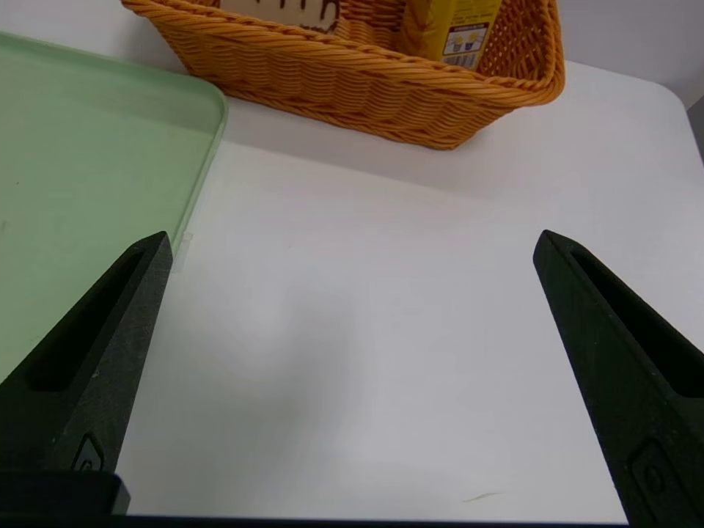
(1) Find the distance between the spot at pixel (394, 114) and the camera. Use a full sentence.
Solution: In camera coordinates, the spot at pixel (394, 114) has a depth of 0.350 meters.
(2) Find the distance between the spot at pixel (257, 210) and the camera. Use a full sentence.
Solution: In camera coordinates, the spot at pixel (257, 210) has a depth of 0.320 meters.
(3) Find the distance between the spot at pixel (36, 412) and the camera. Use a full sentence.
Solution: In camera coordinates, the spot at pixel (36, 412) has a depth of 0.062 meters.
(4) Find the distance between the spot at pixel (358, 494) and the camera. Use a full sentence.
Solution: In camera coordinates, the spot at pixel (358, 494) has a depth of 0.243 meters.
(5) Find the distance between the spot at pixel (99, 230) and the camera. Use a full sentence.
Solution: In camera coordinates, the spot at pixel (99, 230) has a depth of 0.284 meters.
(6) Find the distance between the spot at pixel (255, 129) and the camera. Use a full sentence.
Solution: In camera coordinates, the spot at pixel (255, 129) has a depth of 0.358 meters.
